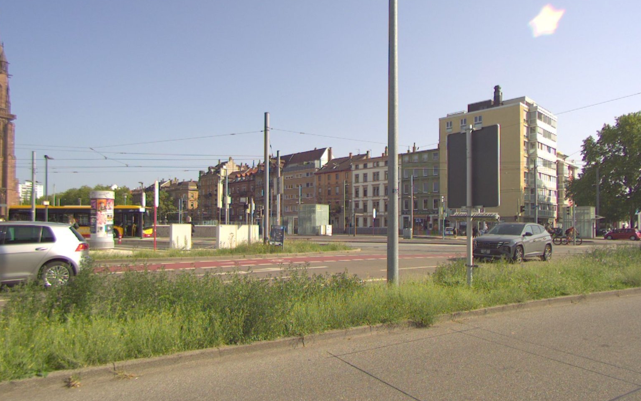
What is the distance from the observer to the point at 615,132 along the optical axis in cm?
7183

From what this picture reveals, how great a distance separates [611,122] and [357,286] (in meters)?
81.7

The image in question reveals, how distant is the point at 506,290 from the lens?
7241 mm

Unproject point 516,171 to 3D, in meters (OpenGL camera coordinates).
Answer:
(34.80, 4.89, -74.88)

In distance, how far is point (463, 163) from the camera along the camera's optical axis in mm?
8712

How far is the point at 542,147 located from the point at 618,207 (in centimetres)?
1881

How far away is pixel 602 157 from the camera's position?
239 feet

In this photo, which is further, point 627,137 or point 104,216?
point 627,137

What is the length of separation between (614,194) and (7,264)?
286 feet

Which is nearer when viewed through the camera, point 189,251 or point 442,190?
point 442,190

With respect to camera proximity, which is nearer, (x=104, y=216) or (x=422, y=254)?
(x=422, y=254)

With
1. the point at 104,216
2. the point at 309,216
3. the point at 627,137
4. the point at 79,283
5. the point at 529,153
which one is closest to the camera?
the point at 79,283

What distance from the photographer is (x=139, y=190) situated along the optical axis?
110 feet

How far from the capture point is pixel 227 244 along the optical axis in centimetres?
1825

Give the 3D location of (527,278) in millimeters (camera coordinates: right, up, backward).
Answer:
(4422, -1603, -8936)

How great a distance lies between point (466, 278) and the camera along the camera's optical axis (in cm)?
846

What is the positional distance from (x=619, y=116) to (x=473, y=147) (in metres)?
77.7

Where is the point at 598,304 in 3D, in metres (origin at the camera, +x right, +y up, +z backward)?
(4.86, -1.74, -7.31)

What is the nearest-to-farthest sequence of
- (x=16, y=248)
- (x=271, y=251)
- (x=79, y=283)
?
(x=79, y=283), (x=16, y=248), (x=271, y=251)

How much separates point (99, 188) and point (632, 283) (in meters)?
20.6

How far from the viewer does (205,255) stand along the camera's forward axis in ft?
52.9

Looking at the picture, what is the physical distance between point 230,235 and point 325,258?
509 cm

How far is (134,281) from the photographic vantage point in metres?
5.83
